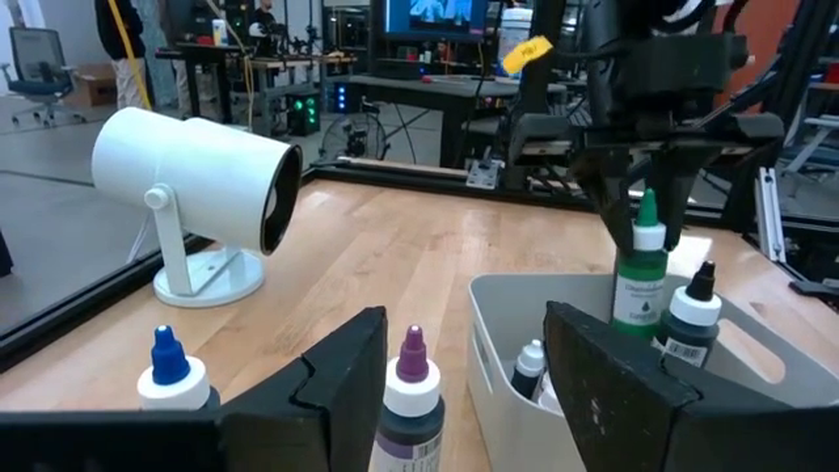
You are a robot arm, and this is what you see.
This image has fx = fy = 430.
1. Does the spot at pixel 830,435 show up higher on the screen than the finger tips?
no
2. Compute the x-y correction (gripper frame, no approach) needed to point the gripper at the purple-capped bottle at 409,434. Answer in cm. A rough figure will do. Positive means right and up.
-2, -9
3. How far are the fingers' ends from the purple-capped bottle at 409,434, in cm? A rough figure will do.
11
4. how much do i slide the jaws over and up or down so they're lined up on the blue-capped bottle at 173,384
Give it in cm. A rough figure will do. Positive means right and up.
-12, -7
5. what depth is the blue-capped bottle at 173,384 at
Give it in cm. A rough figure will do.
18
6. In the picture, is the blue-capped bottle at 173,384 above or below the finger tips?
below
